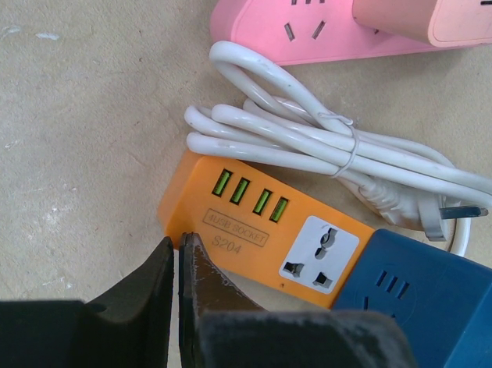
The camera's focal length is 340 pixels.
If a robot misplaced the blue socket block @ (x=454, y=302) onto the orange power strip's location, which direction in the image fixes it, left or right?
Right
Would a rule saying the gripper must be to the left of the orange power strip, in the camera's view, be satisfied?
Yes
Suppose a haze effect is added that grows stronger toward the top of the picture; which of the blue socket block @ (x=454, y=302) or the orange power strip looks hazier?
The orange power strip
